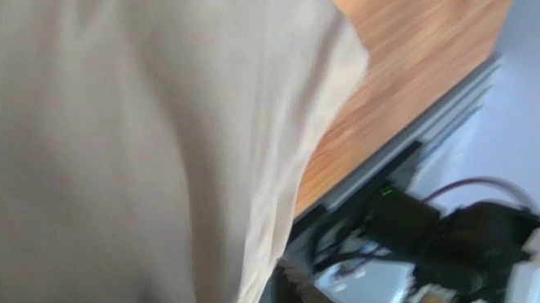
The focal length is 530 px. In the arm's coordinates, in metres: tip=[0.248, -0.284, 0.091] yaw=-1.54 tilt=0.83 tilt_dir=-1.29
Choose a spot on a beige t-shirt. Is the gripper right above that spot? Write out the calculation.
Beige t-shirt: at (7, 93)
Spot straight below the gripper: (195, 266)
Gap right in the picture ≈ -0.033 m
Gap up in the picture ≈ 0.059 m
Picture right, in the arm's axes = (cos(yaw), sin(yaw)) = (cos(-1.54), sin(-1.54)) = (0.031, -1.000)
Picture up, in the arm's axes = (-sin(yaw), cos(yaw)) = (1.000, 0.031)
Move = gap right * picture right + gap up * picture up = -0.033 * (0.031, -1.000) + 0.059 * (1.000, 0.031) = (0.058, 0.035) m
Target = tip + move = (0.248, -0.284) + (0.058, 0.035) = (0.306, -0.249) m
Length of the move = sqrt(0.058^2 + 0.035^2) = 0.068 m
Lined up (within 0.02 m)? 0.068 >= 0.02, so no
